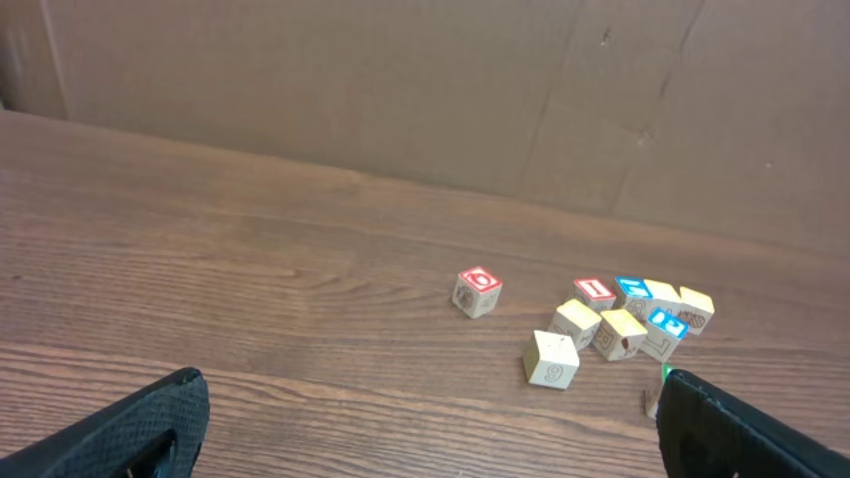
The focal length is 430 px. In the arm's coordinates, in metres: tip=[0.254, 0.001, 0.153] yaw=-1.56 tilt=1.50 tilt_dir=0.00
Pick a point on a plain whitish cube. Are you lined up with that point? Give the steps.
Plain whitish cube: pixel (577, 320)
Going straight down, the gripper lands: below the picture
Offset right in the picture ≈ 0.155 m
Offset up in the picture ≈ 0.210 m
Picture right, in the arm's axes = (cos(yaw), sin(yaw)) = (cos(-1.56), sin(-1.56)) = (0.011, -1.000)
Picture up, in the arm's axes = (-sin(yaw), cos(yaw)) = (1.000, 0.011)
Move = offset right × picture right + offset up × picture up = 0.155 × (0.011, -1.000) + 0.210 × (1.000, 0.011) = (0.212, -0.153) m
Goal = tip + move = (0.254, 0.001) + (0.212, -0.153) = (0.466, -0.152) m
Length of the move = √(0.212² + (-0.153)²) = 0.261 m
Lined up (within 0.02 m)? 0.261 ≥ 0.02, so no
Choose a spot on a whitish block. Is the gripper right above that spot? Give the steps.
Whitish block: pixel (550, 357)
Going straight down, the gripper lands: below the picture
Offset right in the picture ≈ 0.121 m
Offset up in the picture ≈ 0.163 m
Picture right, in the arm's axes = (cos(yaw), sin(yaw)) = (cos(-1.56), sin(-1.56)) = (0.011, -1.000)
Picture up, in the arm's axes = (-sin(yaw), cos(yaw)) = (1.000, 0.011)
Move = offset right × picture right + offset up × picture up = 0.121 × (0.011, -1.000) + 0.163 × (1.000, 0.011) = (0.164, -0.119) m
Goal = tip + move = (0.254, 0.001) + (0.164, -0.119) = (0.418, -0.118) m
Length of the move = √(0.164² + (-0.119)²) = 0.203 m
Lined up (within 0.02 m)? 0.203 ≥ 0.02, so no
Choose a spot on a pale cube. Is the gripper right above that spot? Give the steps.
Pale cube: pixel (620, 333)
Going straight down, the gripper lands: below the picture
Offset right in the picture ≈ 0.191 m
Offset up in the picture ≈ 0.202 m
Picture right, in the arm's axes = (cos(yaw), sin(yaw)) = (cos(-1.56), sin(-1.56)) = (0.011, -1.000)
Picture up, in the arm's axes = (-sin(yaw), cos(yaw)) = (1.000, 0.011)
Move = offset right × picture right + offset up × picture up = 0.191 × (0.011, -1.000) + 0.202 × (1.000, 0.011) = (0.204, -0.189) m
Goal = tip + move = (0.254, 0.001) + (0.204, -0.189) = (0.458, -0.188) m
Length of the move = √(0.204² + (-0.189)²) = 0.278 m
Lined up (within 0.02 m)? 0.278 ≥ 0.02, so no
